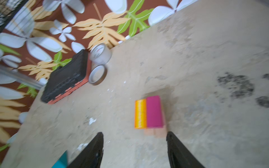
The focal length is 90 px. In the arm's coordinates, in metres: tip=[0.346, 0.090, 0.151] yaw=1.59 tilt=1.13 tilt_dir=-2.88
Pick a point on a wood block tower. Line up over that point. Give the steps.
Wood block tower: pixel (149, 112)
Where the gripper would land: (164, 145)
Error right in the image ≈ -0.009 m
Error up in the image ≈ 0.052 m
Image right, in the arm's axes = (cos(yaw), sin(yaw)) = (cos(1.59), sin(1.59)) = (-0.019, 1.000)
Image up, in the arm's axes = (-sin(yaw), cos(yaw)) = (-1.000, -0.019)
Move = error right × image right + error up × image up = -0.009 × (-0.019, 1.000) + 0.052 × (-1.000, -0.019) = (-0.052, -0.010) m
Target = tip + move = (0.346, 0.090) + (-0.052, -0.010) = (0.294, 0.080) m
Length of the move = √((-0.052)² + (-0.010)²) = 0.053 m
Lined up to begin with (within 0.02 m)? 0.053 ≥ 0.02, so no
